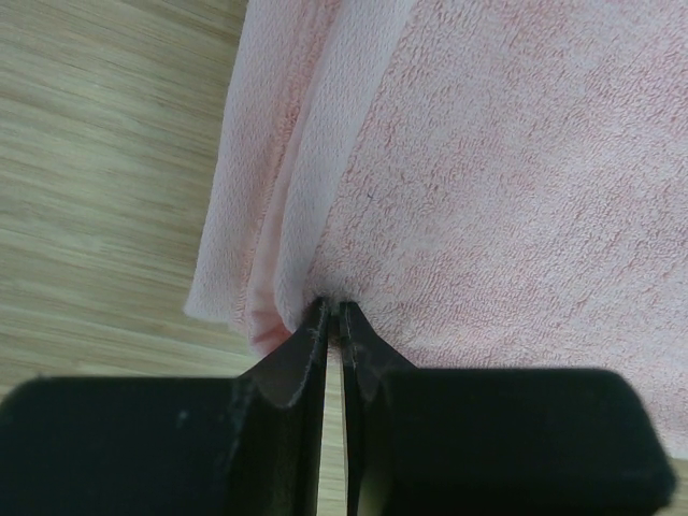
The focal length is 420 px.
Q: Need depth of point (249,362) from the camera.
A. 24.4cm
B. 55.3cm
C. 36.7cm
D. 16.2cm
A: D
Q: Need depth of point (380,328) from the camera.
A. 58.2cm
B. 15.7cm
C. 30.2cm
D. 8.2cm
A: B
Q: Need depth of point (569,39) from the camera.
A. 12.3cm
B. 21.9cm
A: A
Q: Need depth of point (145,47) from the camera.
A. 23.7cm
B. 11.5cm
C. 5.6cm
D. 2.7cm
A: B
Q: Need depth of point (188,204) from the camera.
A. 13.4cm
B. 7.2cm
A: A
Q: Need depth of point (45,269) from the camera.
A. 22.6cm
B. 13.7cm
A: B
